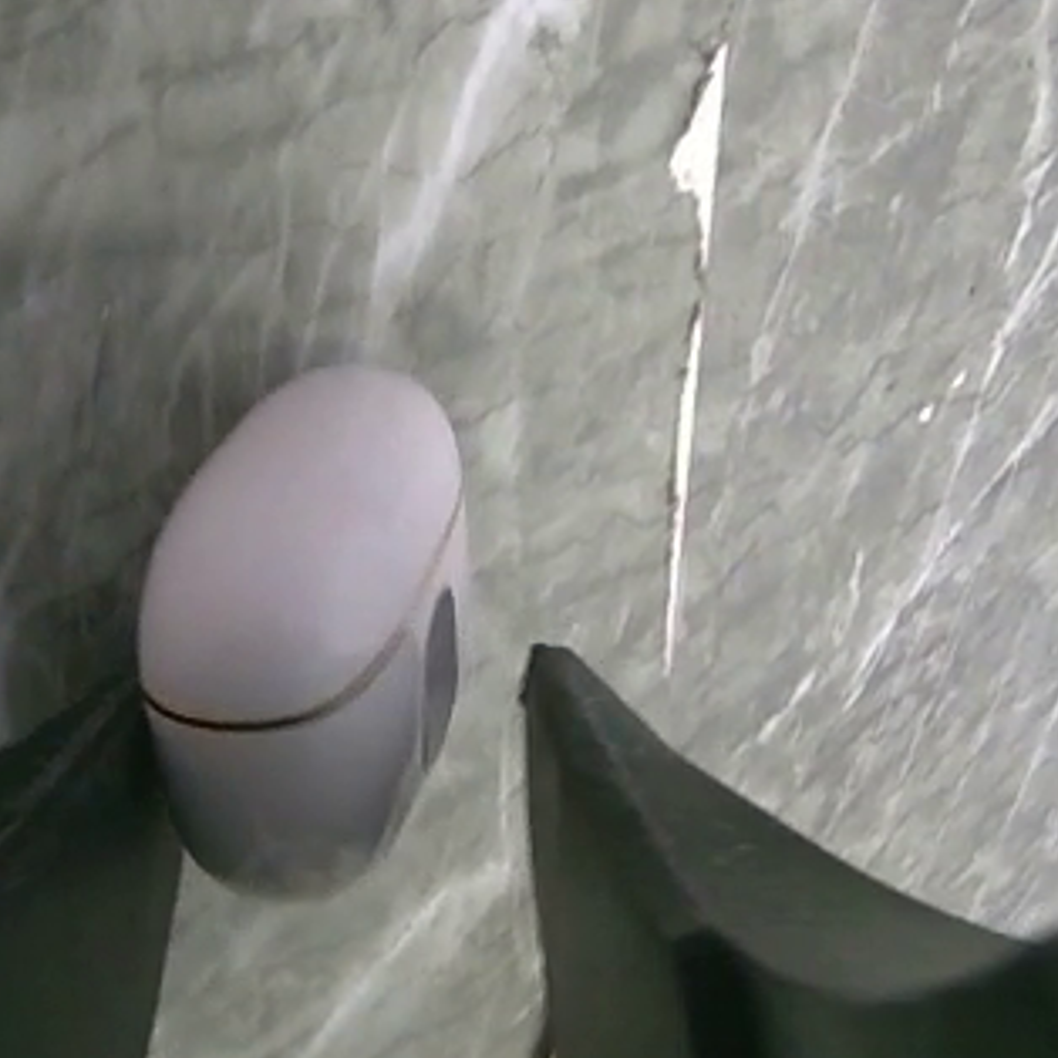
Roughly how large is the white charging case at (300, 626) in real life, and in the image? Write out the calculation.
True span ~ 5.3 cm
Endpoints: (281, 895), (319, 371)
Span in the image = sqrt((319 - 281)**2 + (895 - 371)**2) = 525 px
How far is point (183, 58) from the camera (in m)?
0.128
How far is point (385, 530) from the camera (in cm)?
12.6
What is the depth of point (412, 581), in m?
0.126
